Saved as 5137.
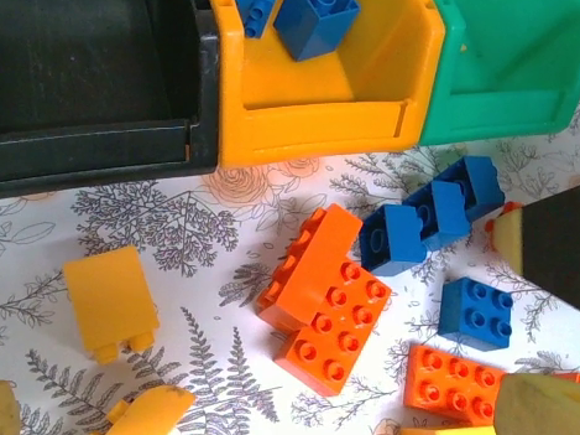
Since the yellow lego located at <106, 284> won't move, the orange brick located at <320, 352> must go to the left in the image to meet it.
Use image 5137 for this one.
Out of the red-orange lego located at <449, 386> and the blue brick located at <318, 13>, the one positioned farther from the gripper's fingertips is the blue brick.
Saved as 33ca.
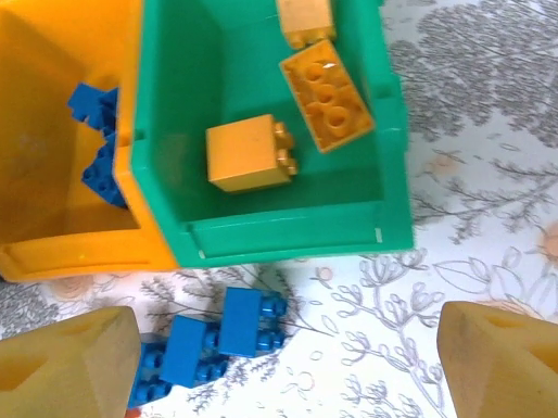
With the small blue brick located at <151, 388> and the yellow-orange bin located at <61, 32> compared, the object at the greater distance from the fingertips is the yellow-orange bin.
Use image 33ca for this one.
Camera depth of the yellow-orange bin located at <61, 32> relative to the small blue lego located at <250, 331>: farther.
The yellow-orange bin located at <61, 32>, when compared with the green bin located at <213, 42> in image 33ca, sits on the left.
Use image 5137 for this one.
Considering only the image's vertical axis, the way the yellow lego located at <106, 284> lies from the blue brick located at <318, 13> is down.
